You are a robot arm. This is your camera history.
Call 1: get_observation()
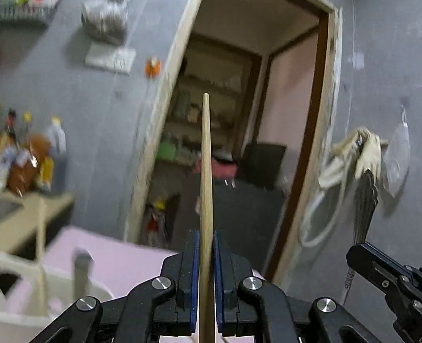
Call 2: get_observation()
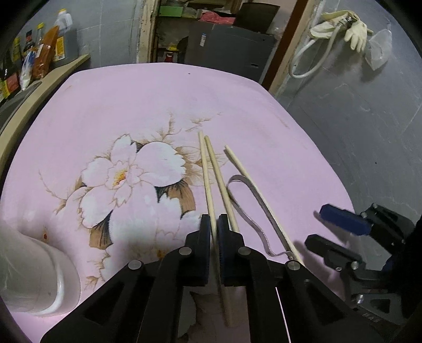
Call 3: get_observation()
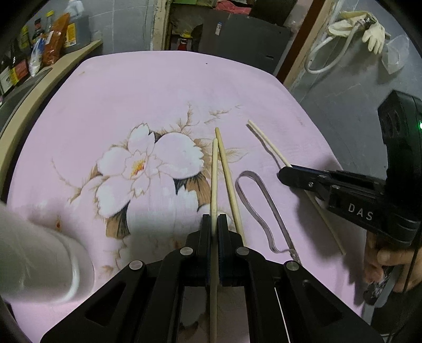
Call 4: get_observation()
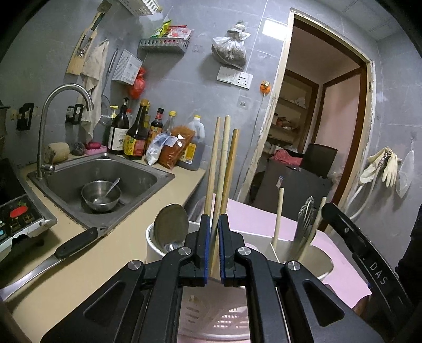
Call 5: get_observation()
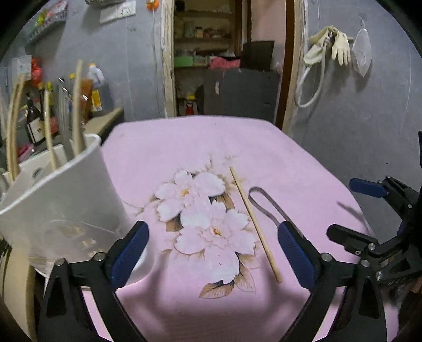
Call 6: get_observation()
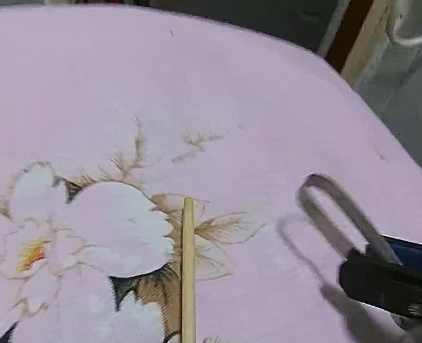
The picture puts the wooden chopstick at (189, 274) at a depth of 0.14 metres.
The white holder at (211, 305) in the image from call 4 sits 0.09 metres from the camera.
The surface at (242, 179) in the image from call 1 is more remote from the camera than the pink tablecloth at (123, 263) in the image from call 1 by 1.33 metres.
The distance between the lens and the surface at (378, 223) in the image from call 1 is 0.74 metres.
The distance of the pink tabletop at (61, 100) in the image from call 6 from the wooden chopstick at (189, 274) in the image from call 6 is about 0.14 metres.
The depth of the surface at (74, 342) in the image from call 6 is 0.11 metres.
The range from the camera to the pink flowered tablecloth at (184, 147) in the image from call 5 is 0.31 metres.
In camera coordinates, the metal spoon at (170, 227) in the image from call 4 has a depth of 0.13 metres.
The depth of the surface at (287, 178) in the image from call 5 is 0.25 metres.
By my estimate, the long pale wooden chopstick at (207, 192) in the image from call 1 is 0.14 metres from the camera.
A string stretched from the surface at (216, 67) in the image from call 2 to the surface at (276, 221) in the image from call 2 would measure 1.12 metres.
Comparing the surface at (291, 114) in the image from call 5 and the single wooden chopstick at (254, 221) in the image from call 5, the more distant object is the surface at (291, 114) in the image from call 5.
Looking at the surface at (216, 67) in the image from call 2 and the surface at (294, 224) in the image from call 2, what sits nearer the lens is the surface at (294, 224) in the image from call 2.
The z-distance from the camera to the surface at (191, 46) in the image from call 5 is 1.40 metres.
